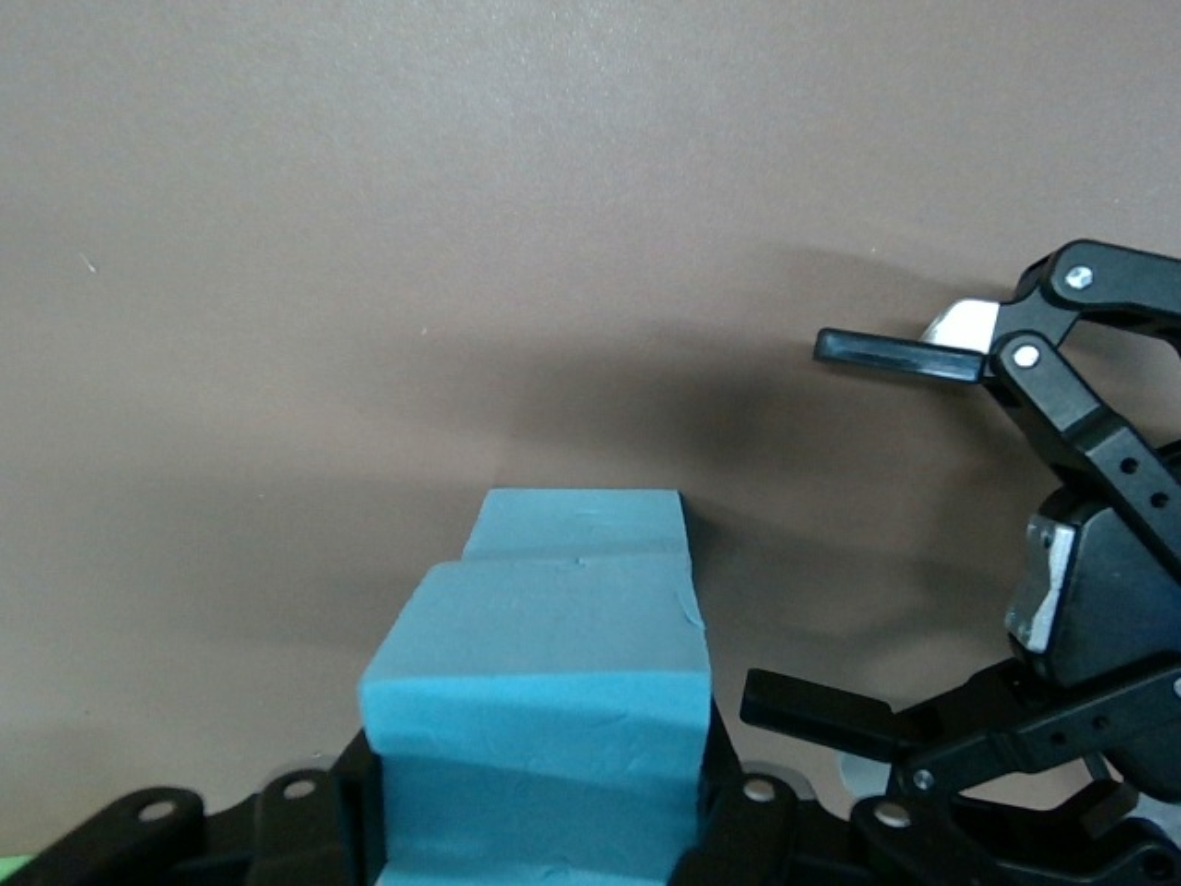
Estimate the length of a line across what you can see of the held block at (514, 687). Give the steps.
True size ≈ 6.4 cm
Endpoints: (358, 687), (711, 687)
Size in pixels = 711 − 358 = 353 px
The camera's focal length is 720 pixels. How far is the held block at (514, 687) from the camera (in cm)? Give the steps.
Distance from the camera = focal length × true size / size in pixels = 720 × 6.4 / 353 = 13.1 cm
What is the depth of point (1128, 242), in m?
0.209
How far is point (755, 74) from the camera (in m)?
0.198
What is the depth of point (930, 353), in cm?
16.4
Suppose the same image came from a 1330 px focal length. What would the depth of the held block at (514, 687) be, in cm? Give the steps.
Distance from the camera = focal length × true size / size in pixels = 1330 × 6.4 / 353 = 24.1 cm
